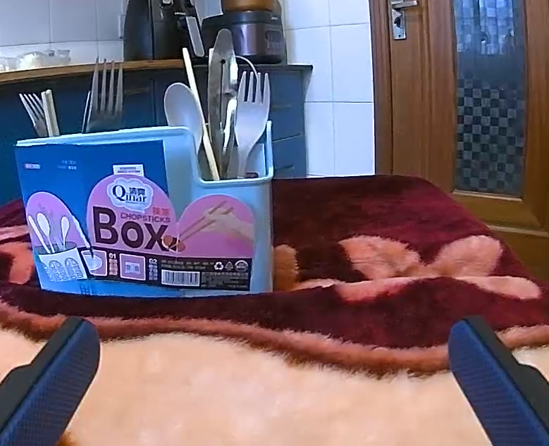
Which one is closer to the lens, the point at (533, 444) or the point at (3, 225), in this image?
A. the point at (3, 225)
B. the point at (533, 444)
B
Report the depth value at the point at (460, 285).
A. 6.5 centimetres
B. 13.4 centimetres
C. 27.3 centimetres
C
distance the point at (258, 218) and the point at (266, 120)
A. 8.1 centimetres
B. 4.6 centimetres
A
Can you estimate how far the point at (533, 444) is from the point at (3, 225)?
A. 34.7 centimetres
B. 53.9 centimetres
B
